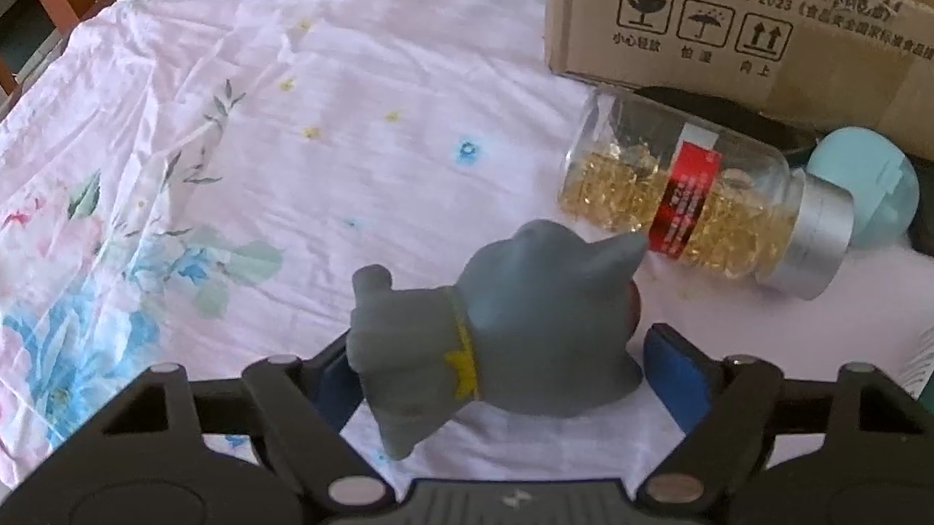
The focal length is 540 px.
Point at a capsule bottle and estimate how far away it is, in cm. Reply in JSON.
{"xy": [696, 203], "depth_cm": 14.7}
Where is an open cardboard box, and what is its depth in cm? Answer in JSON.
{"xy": [776, 43], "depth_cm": 18.5}
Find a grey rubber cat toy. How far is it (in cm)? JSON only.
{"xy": [522, 333], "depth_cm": 12.0}
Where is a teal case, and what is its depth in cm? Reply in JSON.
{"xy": [863, 188], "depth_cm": 17.3}
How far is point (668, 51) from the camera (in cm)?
20.4
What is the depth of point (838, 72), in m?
0.18
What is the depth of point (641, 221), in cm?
15.7
